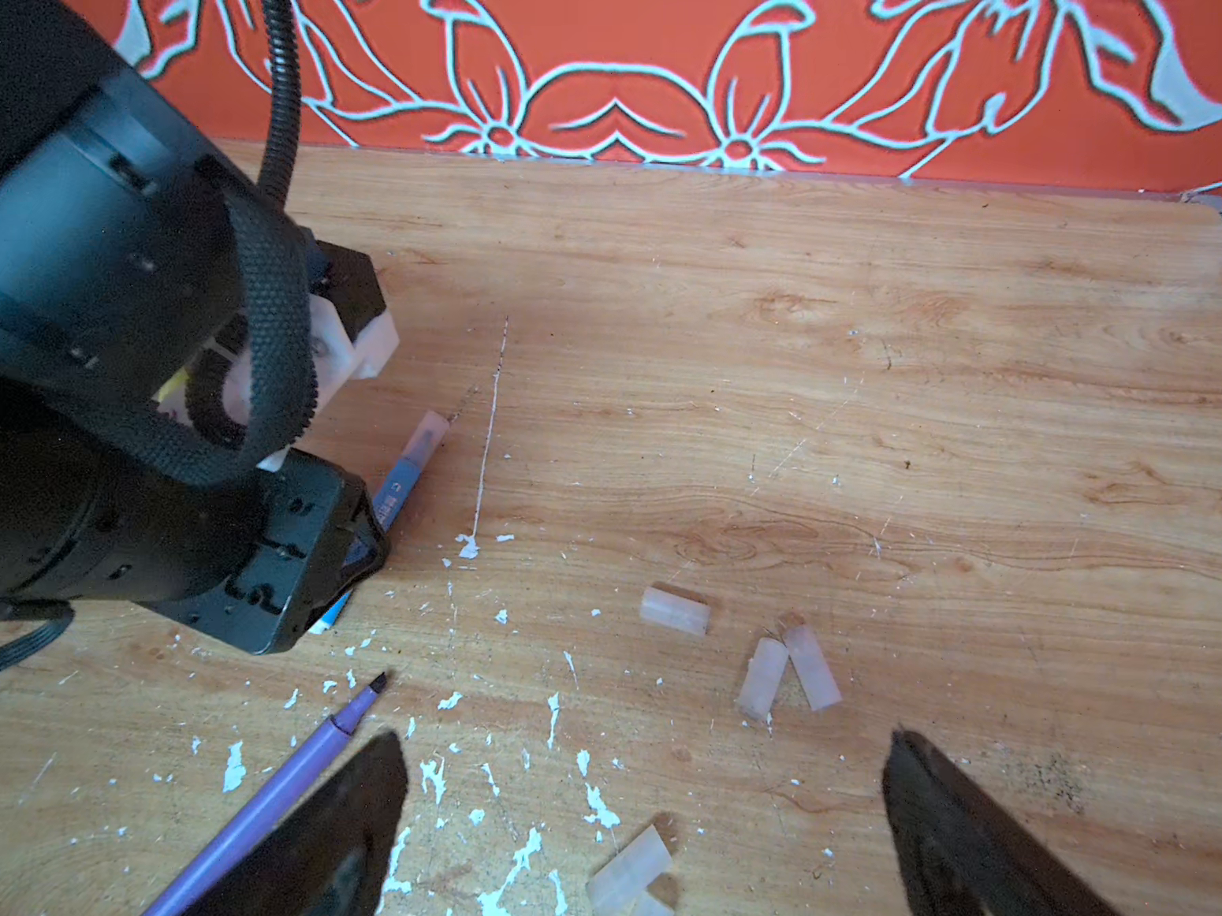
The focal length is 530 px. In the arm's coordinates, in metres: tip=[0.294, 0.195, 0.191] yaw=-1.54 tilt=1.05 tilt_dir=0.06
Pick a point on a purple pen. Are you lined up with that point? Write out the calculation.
Purple pen: pixel (329, 740)
Going straight down, the gripper lands at: (663, 803)
Gap right in the picture ≈ -0.155 m
Gap up in the picture ≈ 0.025 m
Picture right, in the arm's axes = (cos(yaw), sin(yaw)) = (cos(-1.54), sin(-1.54)) = (0.031, -1.000)
Picture up, in the arm's axes = (-sin(yaw), cos(yaw)) = (1.000, 0.031)
Move = gap right × picture right + gap up × picture up = -0.155 × (0.031, -1.000) + 0.025 × (1.000, 0.031) = (0.020, 0.156) m
Goal = tip + move = (0.294, 0.195) + (0.020, 0.156) = (0.314, 0.351) m
Length of the move = √(0.020² + 0.156²) = 0.157 m
Lined up (within 0.02 m)? 0.157 ≥ 0.02, so no
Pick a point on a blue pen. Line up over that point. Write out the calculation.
Blue pen: pixel (423, 441)
Going straight down, the gripper lands at: (663, 803)
Gap right in the picture ≈ -0.144 m
Gap up in the picture ≈ 0.183 m
Picture right, in the arm's axes = (cos(yaw), sin(yaw)) = (cos(-1.54), sin(-1.54)) = (0.031, -1.000)
Picture up, in the arm's axes = (-sin(yaw), cos(yaw)) = (1.000, 0.031)
Move = gap right × picture right + gap up × picture up = -0.144 × (0.031, -1.000) + 0.183 × (1.000, 0.031) = (0.179, 0.150) m
Goal = tip + move = (0.294, 0.195) + (0.179, 0.150) = (0.473, 0.345) m
Length of the move = √(0.179² + 0.150²) = 0.234 m
Lined up already (within 0.02 m)? 0.234 ≥ 0.02, so no
